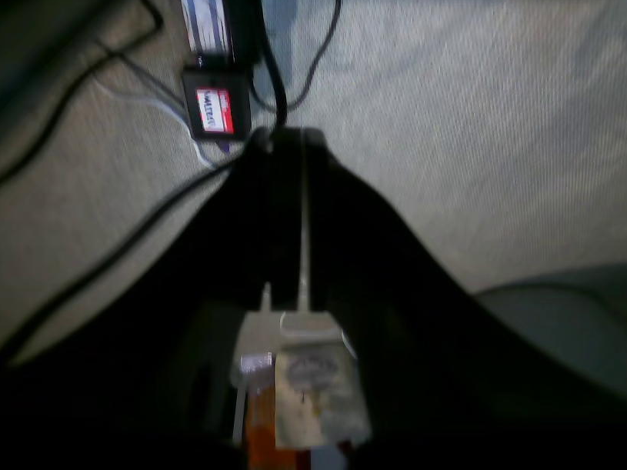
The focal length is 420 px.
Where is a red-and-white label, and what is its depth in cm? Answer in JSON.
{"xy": [213, 98], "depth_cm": 60.7}
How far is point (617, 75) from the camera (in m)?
0.630
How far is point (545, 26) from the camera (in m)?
0.584
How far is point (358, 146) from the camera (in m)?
0.719
